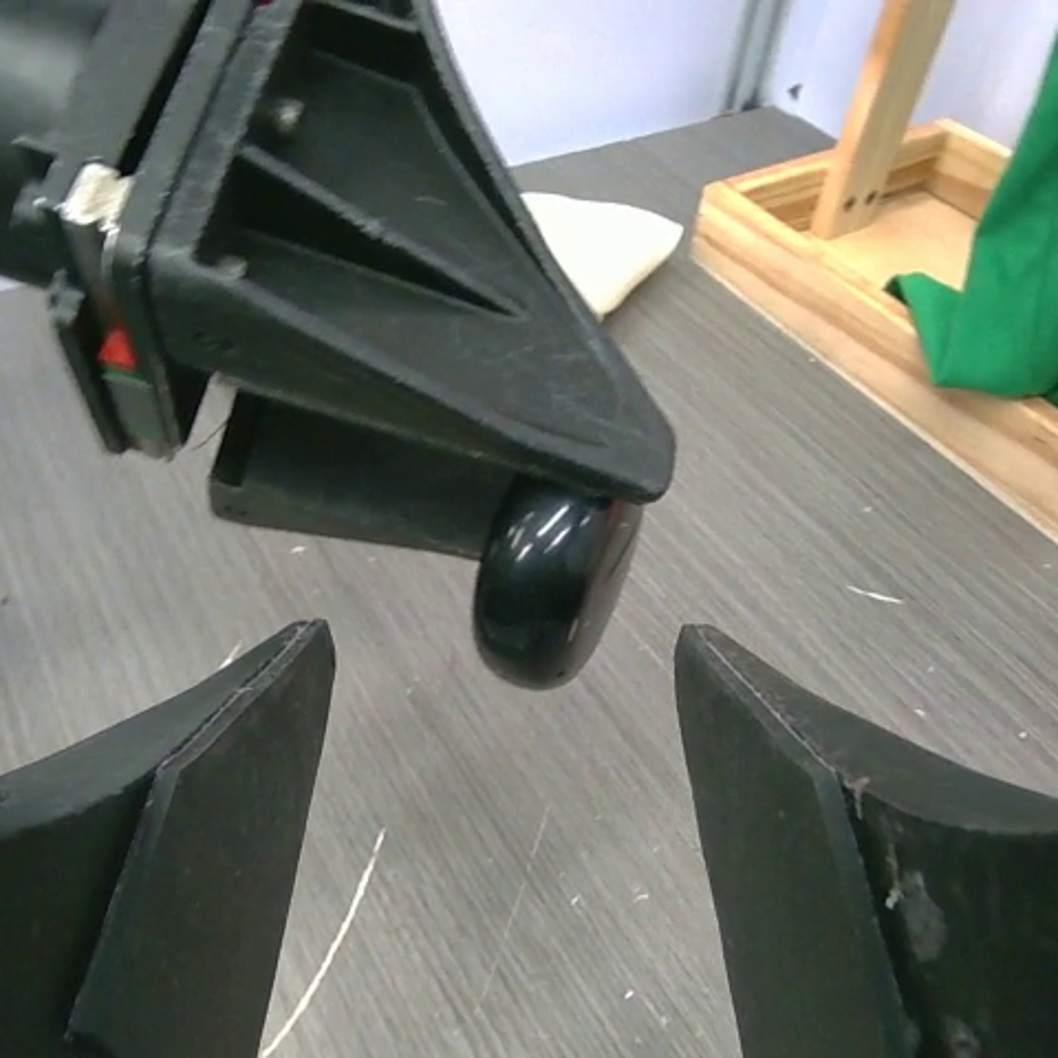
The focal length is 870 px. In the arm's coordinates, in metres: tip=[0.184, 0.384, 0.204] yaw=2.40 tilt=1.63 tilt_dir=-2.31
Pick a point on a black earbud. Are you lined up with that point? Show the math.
Black earbud: at (556, 560)
Where the gripper would land if lowered vertically: (500, 642)
Gap right in the picture ≈ 0.008 m
Gap up in the picture ≈ 0.000 m
Picture right, in the arm's axes = (cos(yaw), sin(yaw)) = (cos(2.40), sin(2.40)) = (-0.737, 0.675)
Picture up, in the arm's axes = (-sin(yaw), cos(yaw)) = (-0.675, -0.737)
Move = gap right · picture right + gap up · picture up = 0.008 · (-0.737, 0.675) + 0.000 · (-0.675, -0.737) = (-0.006, 0.005) m
New position = tip + move = (0.184, 0.384) + (-0.006, 0.005) = (0.178, 0.389) m
Length of the move = √((-0.006)² + 0.005²) = 0.008 m
Lined up (within 0.02 m)? 0.008 < 0.02, so yes
